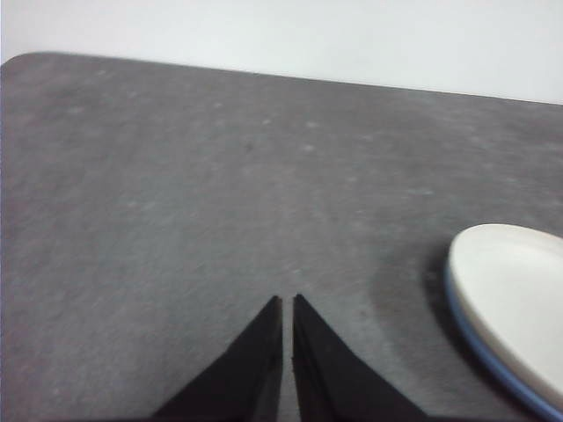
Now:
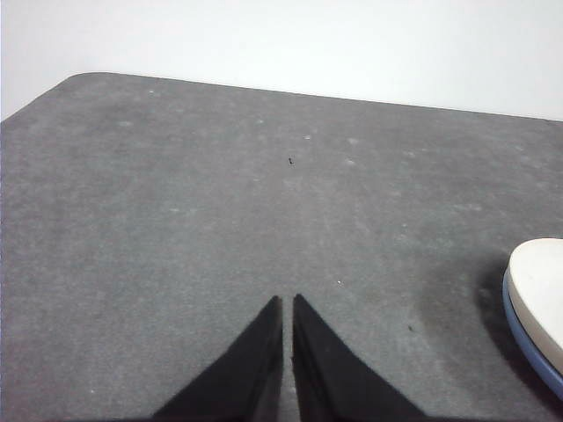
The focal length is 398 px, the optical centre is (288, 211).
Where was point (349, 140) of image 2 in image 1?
[307, 123]
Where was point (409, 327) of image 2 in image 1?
[361, 312]
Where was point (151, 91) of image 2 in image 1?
[102, 73]
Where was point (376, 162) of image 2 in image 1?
[334, 147]
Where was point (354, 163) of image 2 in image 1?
[312, 149]
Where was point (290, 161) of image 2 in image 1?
[249, 148]
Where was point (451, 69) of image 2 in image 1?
[407, 50]
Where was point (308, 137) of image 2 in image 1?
[266, 121]
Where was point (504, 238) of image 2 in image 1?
[451, 222]
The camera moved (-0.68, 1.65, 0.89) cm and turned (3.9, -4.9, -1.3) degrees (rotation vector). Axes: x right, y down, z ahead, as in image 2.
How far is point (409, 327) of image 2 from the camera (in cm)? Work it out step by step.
Same point in image 1: (361, 312)
Lens distortion: small
Corrected for the turn = (361, 312) rotated by (-3.9, 4.9, 1.3) degrees = (396, 346)
Shift in y = 346 − 327 = 19 px
Pixels from centre = 346 − 211 = 135 px
Depth = (focal length × move down − pixels from centre × move ahead) ÷ shift = (398 × 1.65 − 135 × 0.89) ÷ 19 = (656.7 − 120.15) ÷ 19 = 536.55 ÷ 19 = 28.2 cm
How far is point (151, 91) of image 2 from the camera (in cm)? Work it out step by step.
Same point in image 1: (102, 73)
Lens distortion: small
Corrected for the turn = (102, 73) rotated by (-3.9, 4.9, 1.3) degrees = (148, 103)
Shift in y = 103 − 91 = 12 px
Pixels from centre = 103 − 211 = -108 px
Depth = (focal length × move down − pixels from centre × move ahead) ÷ shift = (398 × 1.65 − (-108) × 0.89) ÷ 12 = (656.7 − (-96.12)) ÷ 12 = 752.82 ÷ 12 = 62.7 cm
